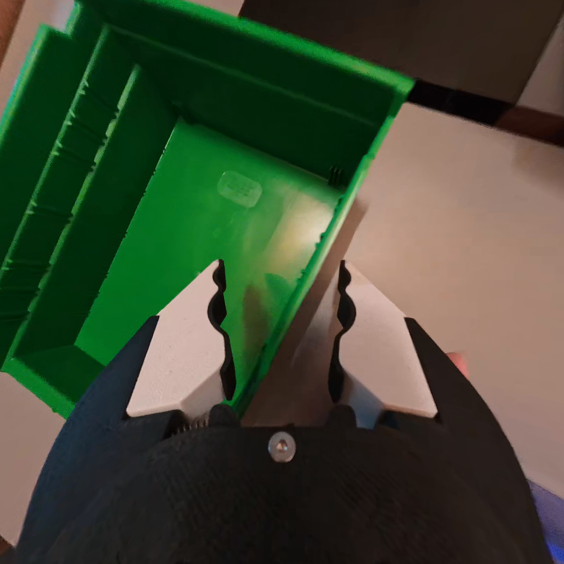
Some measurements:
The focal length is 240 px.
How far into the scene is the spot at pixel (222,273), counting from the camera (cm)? approximately 12.4 cm
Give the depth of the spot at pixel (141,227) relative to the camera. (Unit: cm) approximately 24.2 cm
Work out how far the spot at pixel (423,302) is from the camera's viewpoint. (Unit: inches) approximately 7.6 in
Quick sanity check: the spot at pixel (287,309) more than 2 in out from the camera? yes
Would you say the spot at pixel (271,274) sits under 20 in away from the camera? yes
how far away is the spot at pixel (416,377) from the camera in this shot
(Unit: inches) approximately 2.7 in
